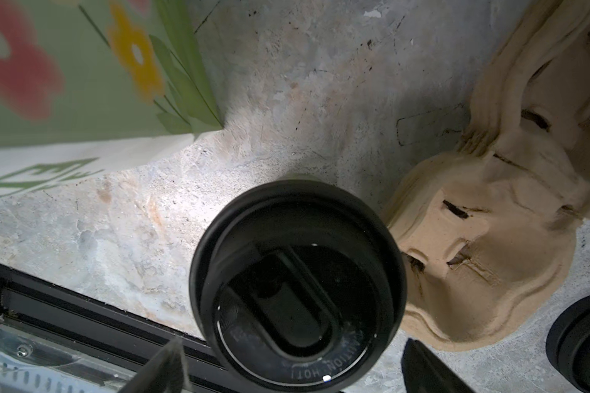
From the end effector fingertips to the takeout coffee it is 3 cm.
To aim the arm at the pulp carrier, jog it 12 cm to the right and 2 cm up.
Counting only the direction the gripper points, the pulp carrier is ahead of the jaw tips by 7 cm.
